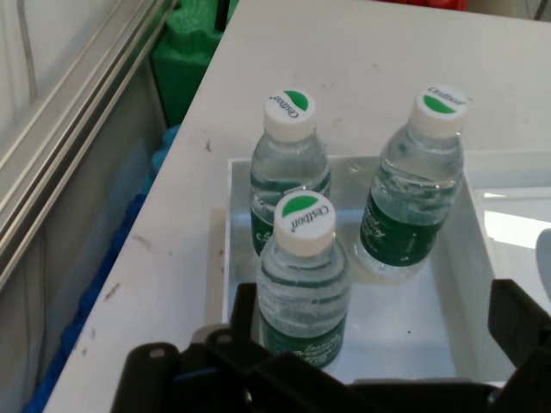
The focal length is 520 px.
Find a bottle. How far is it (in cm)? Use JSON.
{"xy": [303, 280], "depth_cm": 29.1}
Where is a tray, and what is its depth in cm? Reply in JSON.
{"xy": [422, 327], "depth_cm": 42.8}
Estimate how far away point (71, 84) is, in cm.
64.6
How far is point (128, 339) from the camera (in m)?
0.430
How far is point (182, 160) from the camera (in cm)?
54.9
